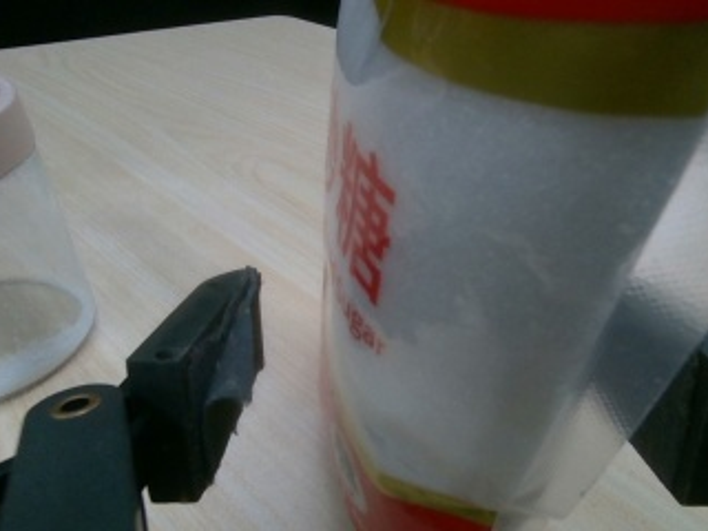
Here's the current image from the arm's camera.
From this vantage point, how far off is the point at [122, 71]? 47.6 cm
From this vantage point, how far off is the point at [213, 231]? 26.5 cm
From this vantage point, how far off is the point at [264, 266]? 24.1 cm
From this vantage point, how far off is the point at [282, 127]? 38.3 cm
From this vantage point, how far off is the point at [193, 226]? 26.7 cm
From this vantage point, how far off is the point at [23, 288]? 16.2 cm
